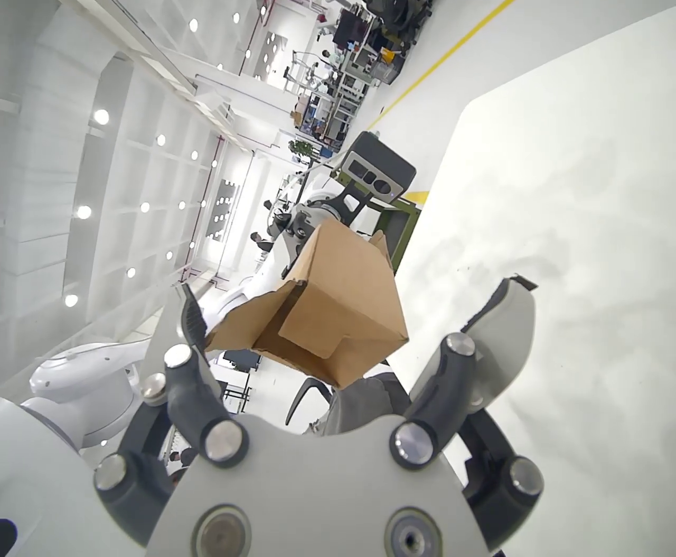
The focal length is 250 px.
distant one of the surface at (154, 23), the carton at (327, 306)	the surface at (154, 23)
the surface at (128, 49) camera range	130.7 inches
the carton at (327, 306) → the surface at (575, 414) length	10.5 inches
camera distance difference the surface at (155, 79) vs the surface at (470, 170)	136.5 inches
